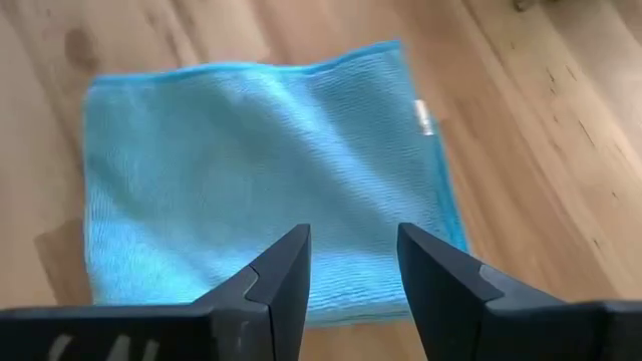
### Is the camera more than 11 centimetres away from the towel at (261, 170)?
yes

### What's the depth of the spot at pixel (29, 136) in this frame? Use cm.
20.1 centimetres or so.

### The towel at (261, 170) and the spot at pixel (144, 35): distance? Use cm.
Estimated: 12.2 centimetres.

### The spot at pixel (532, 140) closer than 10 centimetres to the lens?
no

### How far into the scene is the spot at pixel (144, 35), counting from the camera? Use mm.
Approximately 214 millimetres.

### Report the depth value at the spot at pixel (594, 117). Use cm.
20.7 centimetres.

